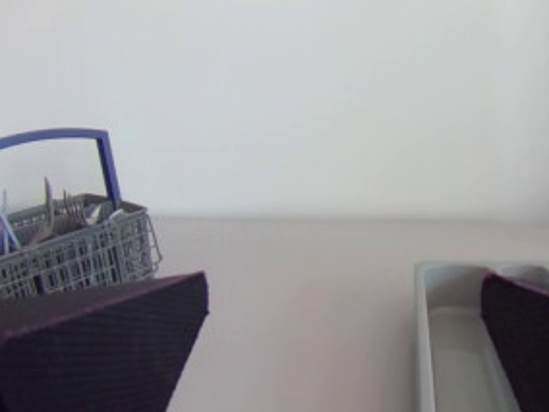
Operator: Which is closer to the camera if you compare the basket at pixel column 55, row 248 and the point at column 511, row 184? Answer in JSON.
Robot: {"answer": "basket at pixel column 55, row 248"}
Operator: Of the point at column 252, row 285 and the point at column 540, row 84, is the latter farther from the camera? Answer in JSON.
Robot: {"answer": true}
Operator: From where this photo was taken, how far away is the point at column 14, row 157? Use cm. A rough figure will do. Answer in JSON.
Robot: {"answer_cm": 93}
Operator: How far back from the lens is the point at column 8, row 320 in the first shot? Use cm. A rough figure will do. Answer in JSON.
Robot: {"answer_cm": 5}
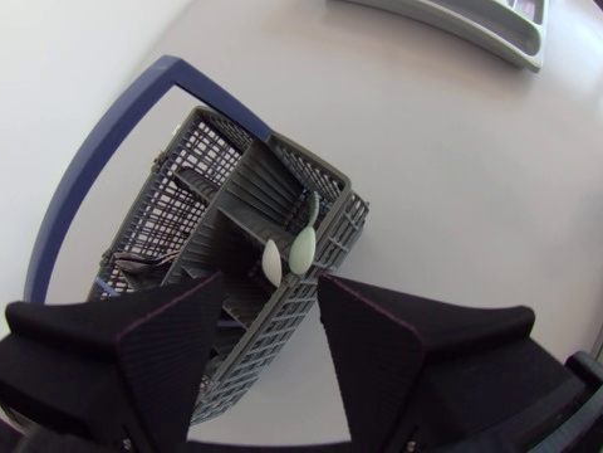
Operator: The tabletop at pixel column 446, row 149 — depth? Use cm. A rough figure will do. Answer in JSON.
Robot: {"answer_cm": 25}
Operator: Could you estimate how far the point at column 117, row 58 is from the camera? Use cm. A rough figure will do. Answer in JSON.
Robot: {"answer_cm": 43}
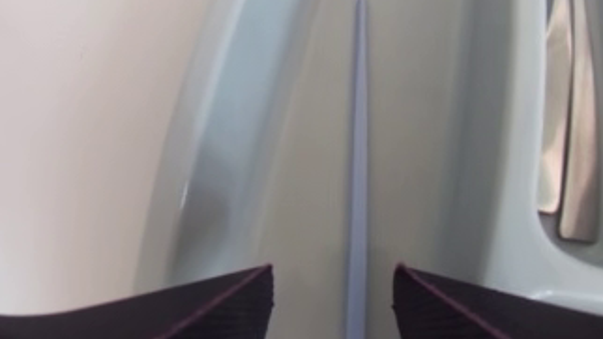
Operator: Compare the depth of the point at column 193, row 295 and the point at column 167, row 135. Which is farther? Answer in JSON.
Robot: {"answer": "point at column 167, row 135"}
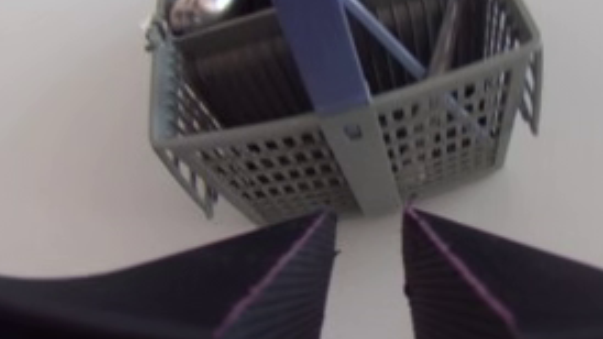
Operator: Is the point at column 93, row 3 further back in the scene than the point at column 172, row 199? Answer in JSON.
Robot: {"answer": true}
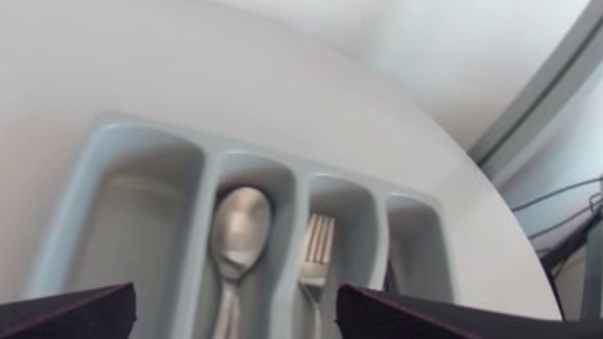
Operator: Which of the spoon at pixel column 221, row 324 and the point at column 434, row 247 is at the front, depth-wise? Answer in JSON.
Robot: {"answer": "spoon at pixel column 221, row 324"}
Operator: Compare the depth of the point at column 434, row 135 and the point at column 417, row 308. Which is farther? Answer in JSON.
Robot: {"answer": "point at column 434, row 135"}
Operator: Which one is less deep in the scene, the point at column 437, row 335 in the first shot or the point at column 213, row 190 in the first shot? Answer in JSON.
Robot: {"answer": "point at column 437, row 335 in the first shot"}
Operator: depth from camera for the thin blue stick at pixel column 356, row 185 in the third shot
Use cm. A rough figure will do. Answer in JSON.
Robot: {"answer_cm": 14}
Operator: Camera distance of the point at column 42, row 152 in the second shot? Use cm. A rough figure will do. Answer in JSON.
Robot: {"answer_cm": 39}
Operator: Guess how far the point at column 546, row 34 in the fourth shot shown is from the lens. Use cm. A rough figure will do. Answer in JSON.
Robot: {"answer_cm": 29}
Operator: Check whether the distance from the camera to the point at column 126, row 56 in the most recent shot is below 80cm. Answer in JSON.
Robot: {"answer": true}
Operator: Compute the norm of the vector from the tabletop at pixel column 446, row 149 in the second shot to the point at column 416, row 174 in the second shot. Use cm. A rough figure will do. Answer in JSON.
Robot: {"answer_cm": 4}
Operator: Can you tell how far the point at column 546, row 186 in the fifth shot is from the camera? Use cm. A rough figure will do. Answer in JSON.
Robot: {"answer_cm": 94}
